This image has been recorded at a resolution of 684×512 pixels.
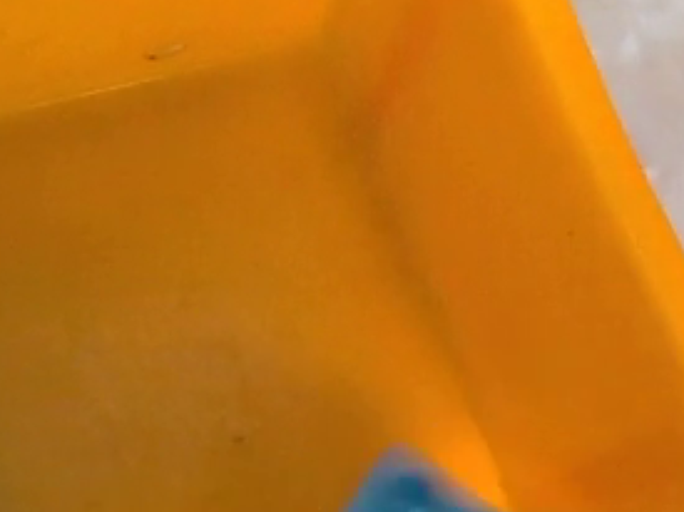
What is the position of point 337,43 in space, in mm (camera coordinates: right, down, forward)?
(-1, -44, 215)

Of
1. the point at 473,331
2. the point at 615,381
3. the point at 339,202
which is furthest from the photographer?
the point at 339,202

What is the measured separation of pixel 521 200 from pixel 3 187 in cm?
10.4

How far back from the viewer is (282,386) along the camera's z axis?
0.656 feet

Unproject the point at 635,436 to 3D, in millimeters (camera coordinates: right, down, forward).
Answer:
(47, 29, 152)

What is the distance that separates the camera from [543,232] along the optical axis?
161 mm

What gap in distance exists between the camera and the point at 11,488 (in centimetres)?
18.3

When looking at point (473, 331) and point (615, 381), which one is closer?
point (615, 381)

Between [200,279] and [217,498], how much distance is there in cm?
4.5

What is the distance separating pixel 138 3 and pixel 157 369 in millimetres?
68

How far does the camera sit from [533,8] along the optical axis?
0.496 feet

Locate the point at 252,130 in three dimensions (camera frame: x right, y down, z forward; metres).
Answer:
(-0.019, -0.026, 0.218)

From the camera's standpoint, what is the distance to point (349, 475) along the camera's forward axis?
196 mm

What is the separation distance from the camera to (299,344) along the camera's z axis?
20.4cm

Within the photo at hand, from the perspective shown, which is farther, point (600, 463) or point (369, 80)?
point (369, 80)

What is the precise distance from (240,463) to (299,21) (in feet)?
0.303

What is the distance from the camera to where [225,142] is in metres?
0.216

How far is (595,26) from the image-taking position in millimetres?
249

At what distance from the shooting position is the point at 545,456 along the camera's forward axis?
0.181m

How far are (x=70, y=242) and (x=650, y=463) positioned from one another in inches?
4.73

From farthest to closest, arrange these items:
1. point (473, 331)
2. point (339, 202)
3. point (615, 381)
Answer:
point (339, 202) → point (473, 331) → point (615, 381)

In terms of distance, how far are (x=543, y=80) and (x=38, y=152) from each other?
107mm

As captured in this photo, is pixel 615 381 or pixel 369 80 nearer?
pixel 615 381
